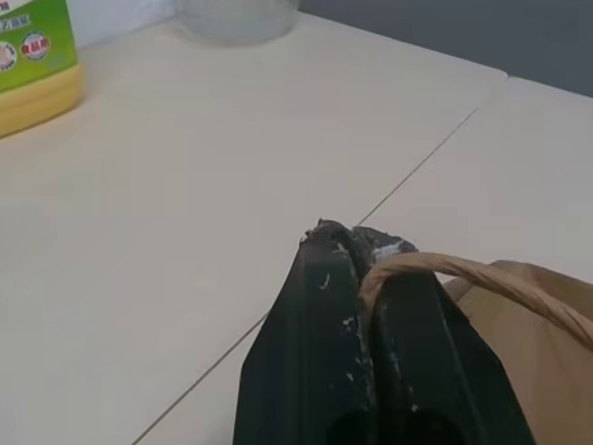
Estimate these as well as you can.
the point at 55,0 camera depth ... 0.409 meters
the point at 487,101 minus the point at 253,364 depth ... 0.441 meters
larger camera distance the point at 483,252 or the point at 495,121 ... The point at 495,121
distance from camera to the point at 57,86 ... 0.443 meters
distance between the point at 495,121 and the point at 253,364 ... 0.462 meters
